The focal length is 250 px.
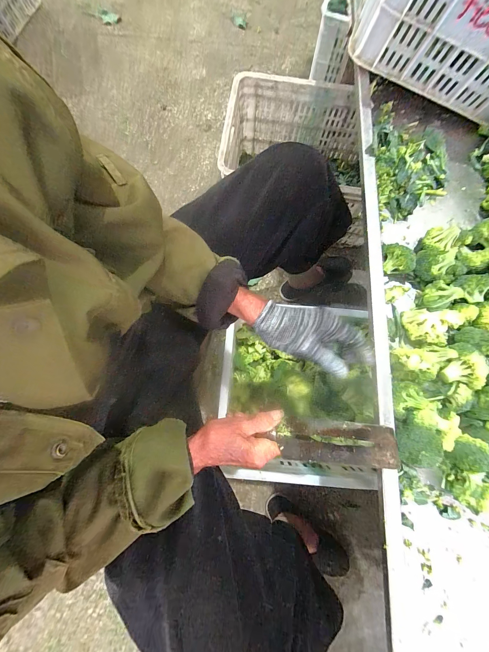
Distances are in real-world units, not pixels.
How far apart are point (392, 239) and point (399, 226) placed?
28mm

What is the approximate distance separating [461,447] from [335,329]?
0.841 ft

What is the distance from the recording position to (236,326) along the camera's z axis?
0.702m

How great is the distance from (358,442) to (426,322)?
0.222m

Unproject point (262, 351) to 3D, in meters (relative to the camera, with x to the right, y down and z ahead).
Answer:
(0.050, 0.069, 0.686)

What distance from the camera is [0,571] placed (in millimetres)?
200

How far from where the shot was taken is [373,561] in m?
0.665

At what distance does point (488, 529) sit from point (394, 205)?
0.528 m

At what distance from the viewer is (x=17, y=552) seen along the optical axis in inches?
8.43

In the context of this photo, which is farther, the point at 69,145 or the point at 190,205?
the point at 190,205

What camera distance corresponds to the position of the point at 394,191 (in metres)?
0.470

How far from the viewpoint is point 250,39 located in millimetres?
972

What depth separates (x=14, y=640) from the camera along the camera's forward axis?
24.98 inches

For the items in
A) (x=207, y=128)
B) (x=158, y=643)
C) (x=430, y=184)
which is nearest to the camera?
(x=158, y=643)

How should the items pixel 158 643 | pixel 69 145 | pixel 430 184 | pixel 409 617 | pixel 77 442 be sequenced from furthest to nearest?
pixel 430 184, pixel 409 617, pixel 158 643, pixel 77 442, pixel 69 145

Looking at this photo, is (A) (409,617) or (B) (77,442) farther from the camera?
(A) (409,617)

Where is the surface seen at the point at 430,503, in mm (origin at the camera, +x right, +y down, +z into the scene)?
(270, 258, 366)

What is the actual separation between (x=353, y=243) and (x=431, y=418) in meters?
0.652

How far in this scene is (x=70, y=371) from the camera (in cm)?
16.5

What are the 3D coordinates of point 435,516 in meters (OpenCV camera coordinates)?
(0.274, 0.272, 0.362)

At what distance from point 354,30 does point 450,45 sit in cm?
17.3

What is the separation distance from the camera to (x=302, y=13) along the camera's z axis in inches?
37.90

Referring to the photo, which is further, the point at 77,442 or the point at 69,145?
the point at 77,442
